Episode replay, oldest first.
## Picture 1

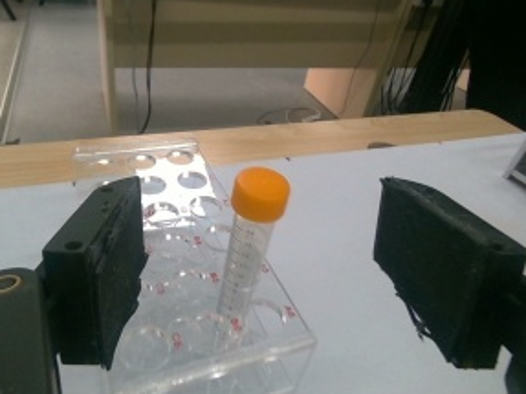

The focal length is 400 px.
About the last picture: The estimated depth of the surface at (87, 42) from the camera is 2440 millimeters.
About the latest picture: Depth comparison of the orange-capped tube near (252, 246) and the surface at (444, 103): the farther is the surface at (444, 103).
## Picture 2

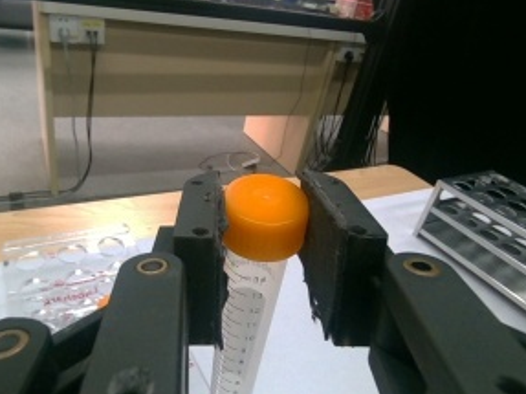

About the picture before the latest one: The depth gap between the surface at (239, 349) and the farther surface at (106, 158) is 84 millimeters.
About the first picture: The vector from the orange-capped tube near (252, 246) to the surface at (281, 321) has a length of 33 millimeters.
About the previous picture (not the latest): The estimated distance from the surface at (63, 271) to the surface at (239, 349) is 95 millimeters.
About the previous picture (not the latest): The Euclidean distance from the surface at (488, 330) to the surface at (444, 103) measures 1605 millimeters.
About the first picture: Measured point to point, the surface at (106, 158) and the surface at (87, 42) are 2622 millimeters apart.
